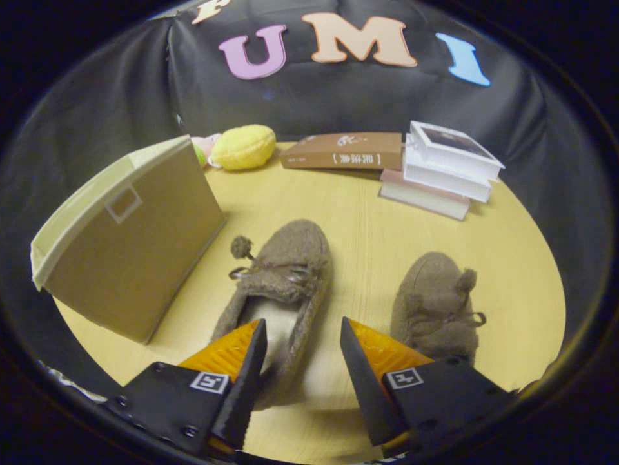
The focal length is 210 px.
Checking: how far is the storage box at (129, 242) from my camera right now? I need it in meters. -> 0.168 meters, roughly.
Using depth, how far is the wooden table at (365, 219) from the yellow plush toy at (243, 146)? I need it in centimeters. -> About 33.2 centimeters.
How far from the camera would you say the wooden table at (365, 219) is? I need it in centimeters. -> Roughly 32.7 centimeters.
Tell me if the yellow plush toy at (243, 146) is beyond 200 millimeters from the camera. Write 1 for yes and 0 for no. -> 1
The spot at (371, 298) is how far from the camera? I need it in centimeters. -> 23.1 centimeters from the camera.
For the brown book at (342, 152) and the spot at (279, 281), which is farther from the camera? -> The brown book at (342, 152) is deeper.
